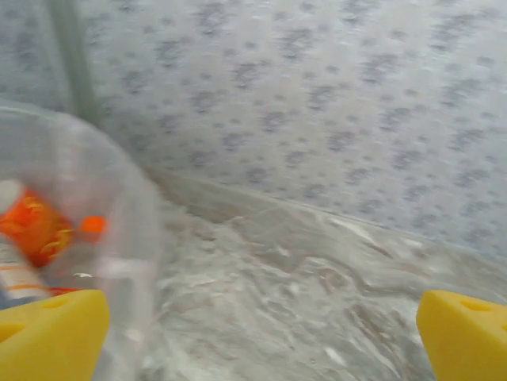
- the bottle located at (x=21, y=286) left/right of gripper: Left.
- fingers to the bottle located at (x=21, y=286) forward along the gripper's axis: 9 cm.
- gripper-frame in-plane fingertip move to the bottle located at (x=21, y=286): 16 cm to the left, 8 cm down.
